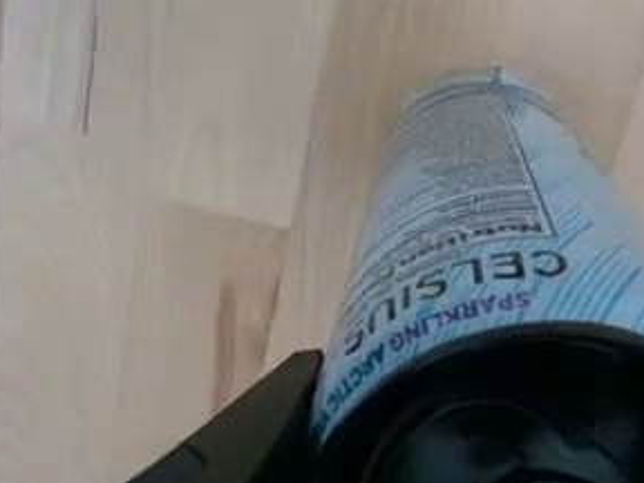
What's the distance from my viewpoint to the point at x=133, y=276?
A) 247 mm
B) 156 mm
A
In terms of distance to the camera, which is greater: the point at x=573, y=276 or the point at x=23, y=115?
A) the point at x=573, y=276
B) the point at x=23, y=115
B
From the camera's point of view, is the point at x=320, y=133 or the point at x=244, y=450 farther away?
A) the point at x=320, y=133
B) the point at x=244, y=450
A
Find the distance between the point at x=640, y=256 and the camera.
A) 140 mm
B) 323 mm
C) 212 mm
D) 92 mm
D
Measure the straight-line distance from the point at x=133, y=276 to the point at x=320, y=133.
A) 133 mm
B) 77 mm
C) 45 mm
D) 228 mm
B
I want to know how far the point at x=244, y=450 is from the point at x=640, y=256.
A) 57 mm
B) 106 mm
A
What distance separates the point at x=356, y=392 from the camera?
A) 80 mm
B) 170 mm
A
